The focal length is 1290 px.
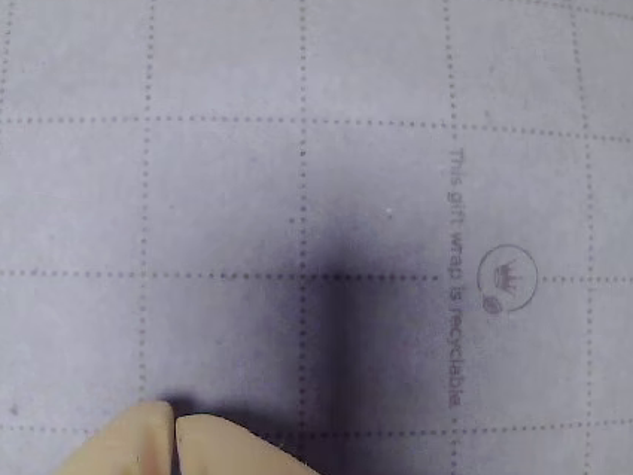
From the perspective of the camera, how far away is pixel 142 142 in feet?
0.347

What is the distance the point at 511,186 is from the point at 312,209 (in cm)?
1.7

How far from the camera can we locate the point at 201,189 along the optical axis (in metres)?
0.106

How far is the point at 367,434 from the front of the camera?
0.352ft

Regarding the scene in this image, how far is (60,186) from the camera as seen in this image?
0.344 ft

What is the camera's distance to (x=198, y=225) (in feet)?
0.346

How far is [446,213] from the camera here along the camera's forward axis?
10.8cm

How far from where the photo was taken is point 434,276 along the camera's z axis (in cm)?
10.8

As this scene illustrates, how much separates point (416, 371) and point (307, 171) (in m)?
0.019

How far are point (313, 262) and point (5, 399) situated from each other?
0.091 ft

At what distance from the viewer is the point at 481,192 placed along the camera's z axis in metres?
0.108

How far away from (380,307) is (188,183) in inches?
0.75

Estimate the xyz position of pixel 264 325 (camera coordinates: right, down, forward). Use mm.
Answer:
(-4, 7, 106)

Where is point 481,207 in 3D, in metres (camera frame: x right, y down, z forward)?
(0.014, -0.003, 0.108)

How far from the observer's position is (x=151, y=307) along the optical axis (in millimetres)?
105

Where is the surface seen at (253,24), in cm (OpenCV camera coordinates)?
(-0.5, -1.8, 10.8)

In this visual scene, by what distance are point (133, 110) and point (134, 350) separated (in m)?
0.020
